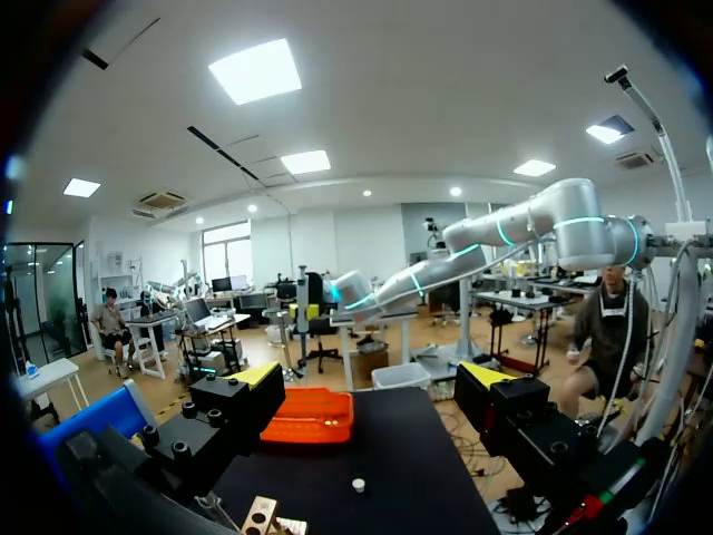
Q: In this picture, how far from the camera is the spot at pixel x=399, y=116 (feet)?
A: Roughly 6.6 ft.
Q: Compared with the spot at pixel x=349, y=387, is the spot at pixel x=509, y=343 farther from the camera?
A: Yes.
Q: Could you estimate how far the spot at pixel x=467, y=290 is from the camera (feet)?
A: Roughly 7.7 ft.
